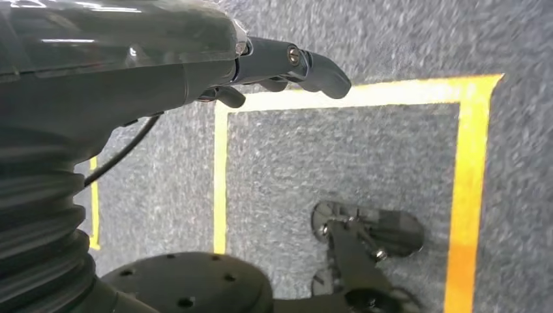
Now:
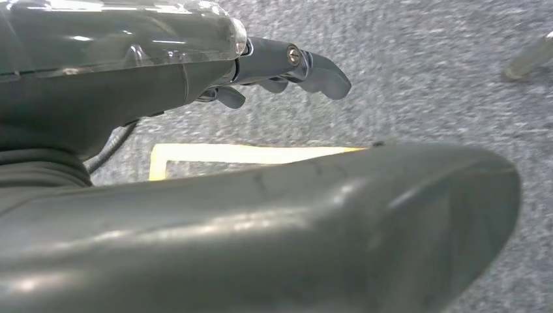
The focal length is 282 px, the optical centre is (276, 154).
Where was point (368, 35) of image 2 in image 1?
out of view
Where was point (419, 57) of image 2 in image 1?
out of view
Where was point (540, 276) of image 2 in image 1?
out of view
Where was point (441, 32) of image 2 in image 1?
out of view
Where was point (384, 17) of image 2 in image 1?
out of view
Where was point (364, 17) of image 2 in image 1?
out of view
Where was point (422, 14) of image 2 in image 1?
out of view
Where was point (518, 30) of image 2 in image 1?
out of view
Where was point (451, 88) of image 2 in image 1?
out of view
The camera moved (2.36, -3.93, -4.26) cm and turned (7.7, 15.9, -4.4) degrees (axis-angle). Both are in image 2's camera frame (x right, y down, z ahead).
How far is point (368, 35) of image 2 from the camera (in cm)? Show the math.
Same point in image 1: out of view, so can't triangulate
Depth by eye ≈ 44.2 cm
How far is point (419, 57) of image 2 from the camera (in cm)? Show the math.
Same point in image 1: out of view, so can't triangulate
Depth by eye ≈ 41.8 cm
